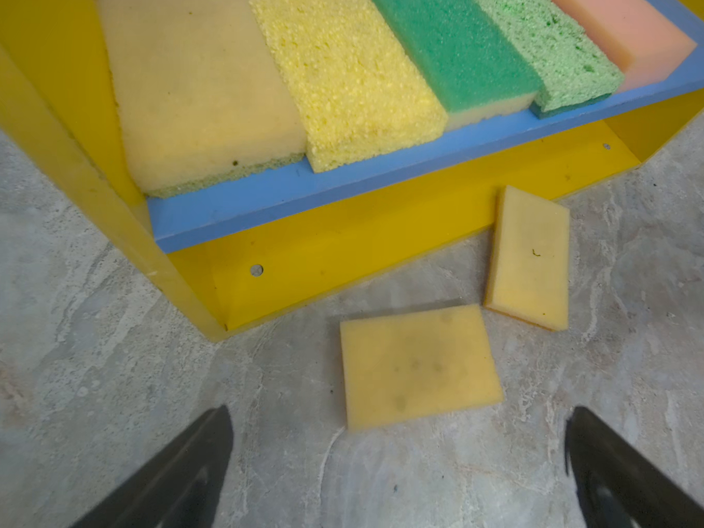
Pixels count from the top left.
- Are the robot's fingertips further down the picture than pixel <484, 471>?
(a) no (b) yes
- a
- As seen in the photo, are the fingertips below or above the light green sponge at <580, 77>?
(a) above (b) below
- b
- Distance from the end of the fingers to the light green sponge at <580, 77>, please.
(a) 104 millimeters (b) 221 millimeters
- b
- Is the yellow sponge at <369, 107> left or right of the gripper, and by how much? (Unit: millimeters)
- Left: 12 millimeters.
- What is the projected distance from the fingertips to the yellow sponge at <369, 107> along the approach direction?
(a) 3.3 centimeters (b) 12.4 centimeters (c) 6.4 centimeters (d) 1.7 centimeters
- b
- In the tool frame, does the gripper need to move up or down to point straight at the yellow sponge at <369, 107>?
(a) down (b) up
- b
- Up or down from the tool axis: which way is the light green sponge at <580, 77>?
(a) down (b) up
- b
